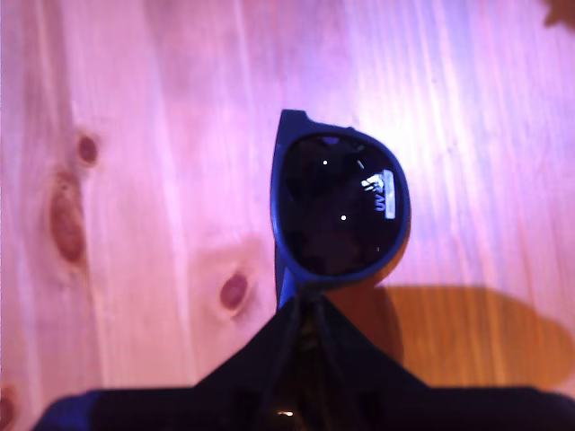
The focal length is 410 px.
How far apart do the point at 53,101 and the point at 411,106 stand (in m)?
0.175

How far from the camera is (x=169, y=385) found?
0.187m

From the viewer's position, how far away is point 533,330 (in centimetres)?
14.5

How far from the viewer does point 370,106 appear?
0.532ft

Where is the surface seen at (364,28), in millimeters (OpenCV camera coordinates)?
(28, -77, 163)

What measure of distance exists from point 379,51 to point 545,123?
66mm

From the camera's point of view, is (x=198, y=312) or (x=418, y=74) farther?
(x=198, y=312)

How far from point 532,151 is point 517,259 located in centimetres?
3.9

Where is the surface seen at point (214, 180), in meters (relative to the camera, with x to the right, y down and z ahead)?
(-0.035, -0.018, 0.181)

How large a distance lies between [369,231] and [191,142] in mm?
94

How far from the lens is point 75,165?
203 mm

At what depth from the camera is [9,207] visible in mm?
215

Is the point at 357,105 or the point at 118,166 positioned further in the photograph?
the point at 118,166

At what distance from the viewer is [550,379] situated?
0.472ft

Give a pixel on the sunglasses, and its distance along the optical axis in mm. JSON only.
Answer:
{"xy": [342, 216], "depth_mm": 140}

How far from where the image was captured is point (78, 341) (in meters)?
0.202

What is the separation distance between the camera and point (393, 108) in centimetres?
16.0

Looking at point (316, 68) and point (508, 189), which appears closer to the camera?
point (508, 189)
